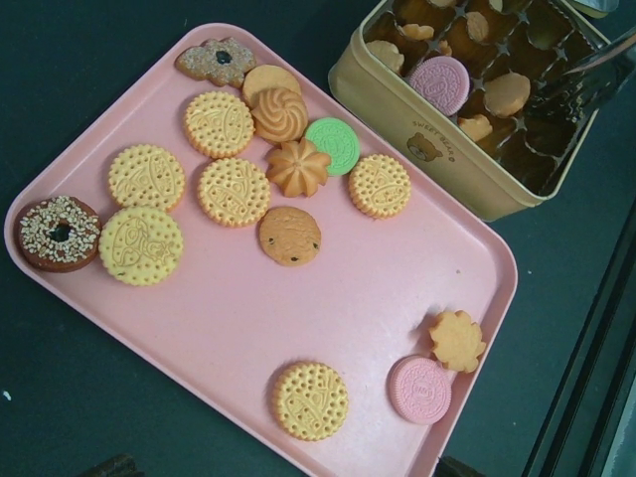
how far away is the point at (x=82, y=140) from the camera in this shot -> I'd estimate 25.3 cm.
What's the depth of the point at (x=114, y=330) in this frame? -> Maybe 24.5 cm.
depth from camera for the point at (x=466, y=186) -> The point at (x=466, y=186) sits about 33.4 cm away.
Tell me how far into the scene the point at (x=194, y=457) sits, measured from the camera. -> Looks like 24.7 cm.
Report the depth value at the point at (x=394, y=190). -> Depth: 32.5 cm.
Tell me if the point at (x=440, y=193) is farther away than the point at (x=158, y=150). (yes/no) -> yes
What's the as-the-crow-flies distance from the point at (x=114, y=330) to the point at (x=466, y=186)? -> It's about 26.4 cm.
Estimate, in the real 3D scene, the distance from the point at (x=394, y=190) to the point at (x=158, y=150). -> Estimated: 16.8 cm.
